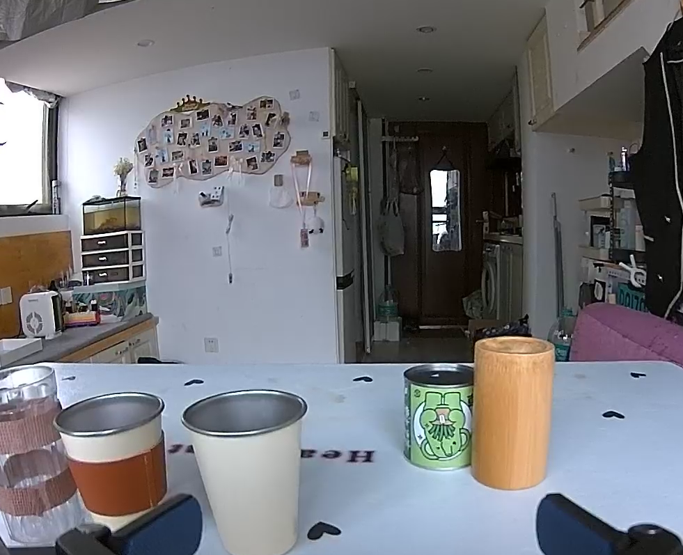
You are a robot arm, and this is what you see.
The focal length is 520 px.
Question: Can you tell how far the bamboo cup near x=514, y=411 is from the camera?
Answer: The depth is 0.38 metres.

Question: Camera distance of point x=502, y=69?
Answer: Somewhere near 2.93 metres.

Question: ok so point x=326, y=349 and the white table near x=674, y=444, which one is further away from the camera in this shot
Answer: Probably point x=326, y=349.

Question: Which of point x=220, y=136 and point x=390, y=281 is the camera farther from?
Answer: I'd go with point x=390, y=281.

